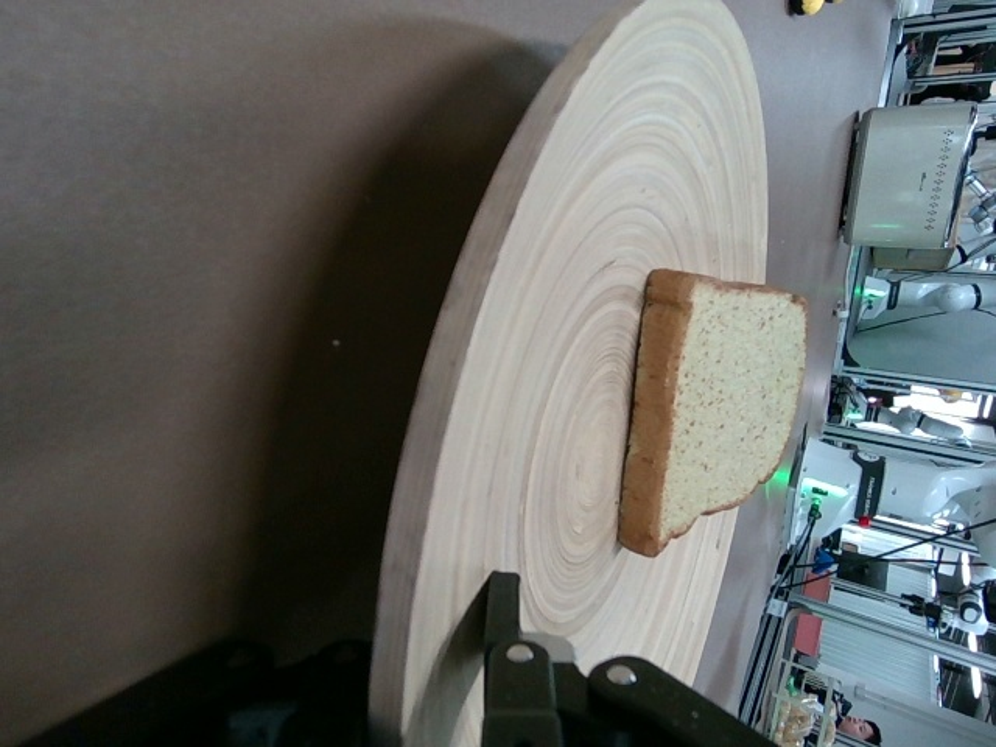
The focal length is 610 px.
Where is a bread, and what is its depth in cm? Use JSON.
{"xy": [721, 358], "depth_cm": 23.1}
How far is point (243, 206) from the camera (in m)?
0.101
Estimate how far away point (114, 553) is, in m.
0.092
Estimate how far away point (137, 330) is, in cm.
8.9
